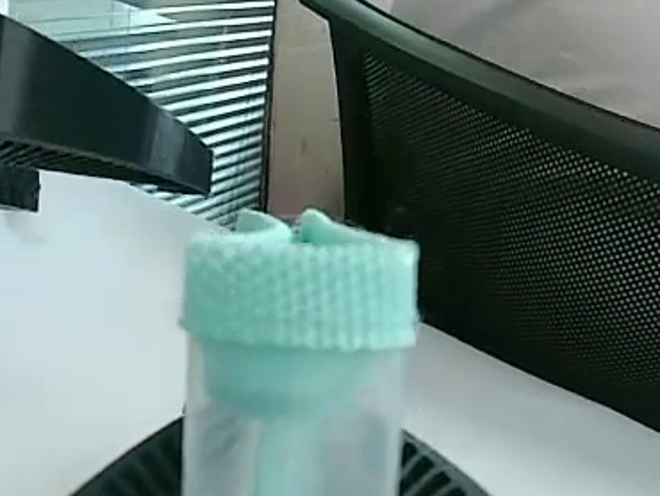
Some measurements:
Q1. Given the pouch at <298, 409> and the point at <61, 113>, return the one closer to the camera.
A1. The pouch at <298, 409>

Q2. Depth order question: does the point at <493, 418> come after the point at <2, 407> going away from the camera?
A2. Yep

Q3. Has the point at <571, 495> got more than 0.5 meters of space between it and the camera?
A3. Nope

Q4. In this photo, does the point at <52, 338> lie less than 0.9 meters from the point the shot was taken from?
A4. Yep

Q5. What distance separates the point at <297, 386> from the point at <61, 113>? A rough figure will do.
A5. About 0.14 meters

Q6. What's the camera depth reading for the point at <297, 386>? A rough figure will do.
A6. About 0.08 meters

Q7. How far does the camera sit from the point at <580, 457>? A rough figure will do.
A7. About 0.37 meters

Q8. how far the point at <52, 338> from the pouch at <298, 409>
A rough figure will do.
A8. About 0.31 meters

